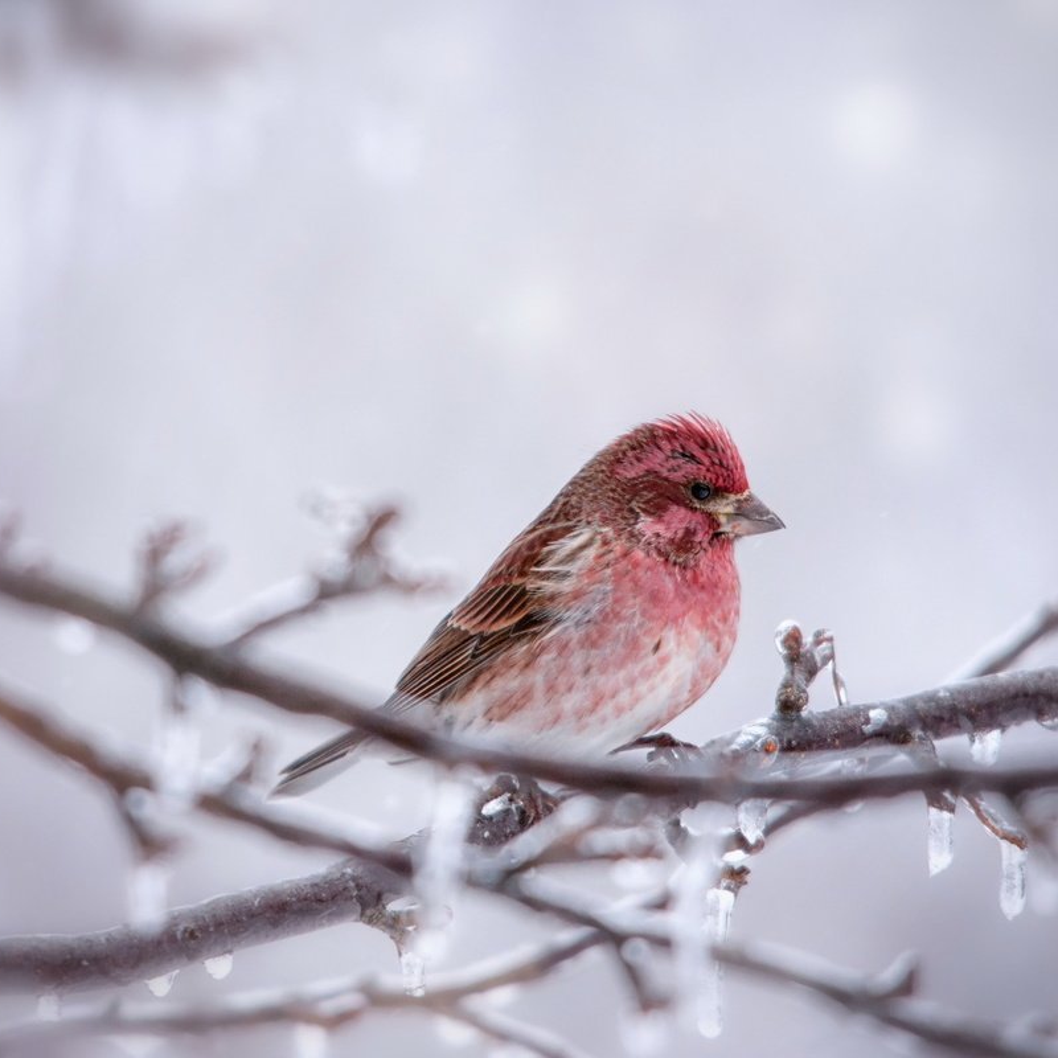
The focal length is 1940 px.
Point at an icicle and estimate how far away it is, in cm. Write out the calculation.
Position in the image: (701, 917)
Opposite edges: (700, 1033), (705, 804)
Apparent span = sqrt((705 - 700)^2 + (1033 - 804)^2) = 229 px
Physical span: about 4.4 cm
Depth = focal length * physical span / apparent span = 1940 * 4.4 / 229 = 37.3 cm
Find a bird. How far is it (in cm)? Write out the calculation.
Position in the image: (591, 606)
Opposite edges: (271, 794), (743, 479)
Apparent span = sqrt((743 - 271)^2 + (794 - 479)^2) = 567 px
Physical span: about 14.7 cm
Depth = focal length * physical span / apparent span = 1940 * 14.7 / 567 = 50.3 cm
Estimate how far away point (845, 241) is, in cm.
67.8
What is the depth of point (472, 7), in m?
0.673
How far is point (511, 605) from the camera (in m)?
0.525
